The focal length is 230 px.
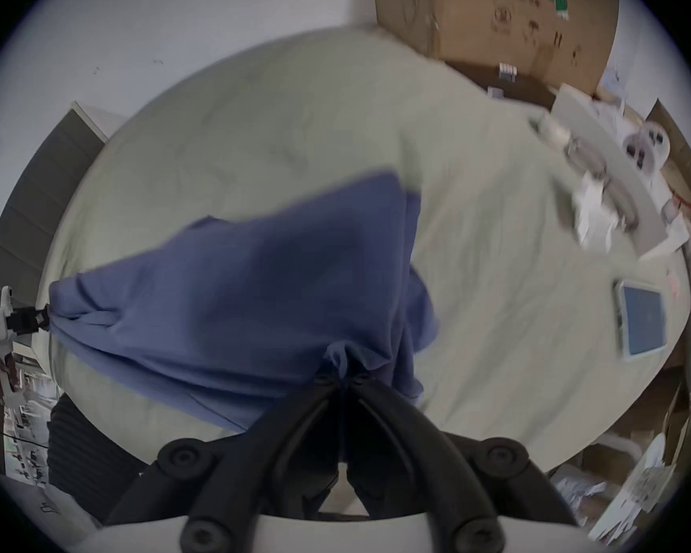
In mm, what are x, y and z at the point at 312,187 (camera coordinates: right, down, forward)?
(-27, -76, 181)

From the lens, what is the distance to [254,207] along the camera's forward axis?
0.596 ft

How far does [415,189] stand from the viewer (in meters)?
0.169

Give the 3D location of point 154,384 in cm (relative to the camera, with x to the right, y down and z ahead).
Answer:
(-16.4, 9.5, 13.5)

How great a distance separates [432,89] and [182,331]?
40.6cm

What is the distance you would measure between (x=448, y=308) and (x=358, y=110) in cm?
23.5

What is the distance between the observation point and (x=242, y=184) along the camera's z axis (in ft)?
0.640

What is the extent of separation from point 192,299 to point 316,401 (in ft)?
0.467

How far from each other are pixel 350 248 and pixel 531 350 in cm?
14.9

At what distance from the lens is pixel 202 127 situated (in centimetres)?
26.3

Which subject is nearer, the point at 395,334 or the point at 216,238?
the point at 395,334

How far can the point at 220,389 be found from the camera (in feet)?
0.437

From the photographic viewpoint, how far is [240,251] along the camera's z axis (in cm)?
16.3

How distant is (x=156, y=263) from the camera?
17.0cm

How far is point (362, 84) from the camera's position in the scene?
0.245 m

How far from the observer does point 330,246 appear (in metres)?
0.156

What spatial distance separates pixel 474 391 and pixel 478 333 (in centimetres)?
3.7

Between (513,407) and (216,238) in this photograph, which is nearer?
(513,407)

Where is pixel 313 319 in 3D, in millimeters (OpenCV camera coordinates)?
(-20, 27, 142)

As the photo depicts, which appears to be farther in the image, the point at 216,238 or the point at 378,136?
the point at 378,136

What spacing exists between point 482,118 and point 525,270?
200 mm

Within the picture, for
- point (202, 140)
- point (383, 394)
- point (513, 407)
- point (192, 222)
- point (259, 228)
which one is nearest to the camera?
point (383, 394)

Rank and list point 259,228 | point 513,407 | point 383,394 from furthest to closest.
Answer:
point 259,228 → point 513,407 → point 383,394
